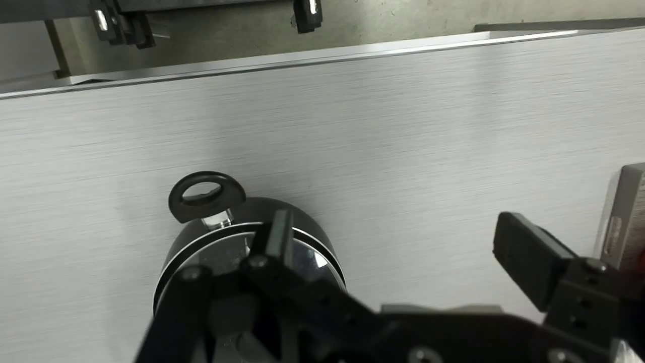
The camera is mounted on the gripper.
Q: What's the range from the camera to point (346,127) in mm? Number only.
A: 517
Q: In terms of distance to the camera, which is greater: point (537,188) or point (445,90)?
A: point (537,188)
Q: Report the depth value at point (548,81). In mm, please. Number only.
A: 545
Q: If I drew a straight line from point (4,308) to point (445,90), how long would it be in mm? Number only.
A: 697
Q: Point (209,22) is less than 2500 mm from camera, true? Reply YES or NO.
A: YES
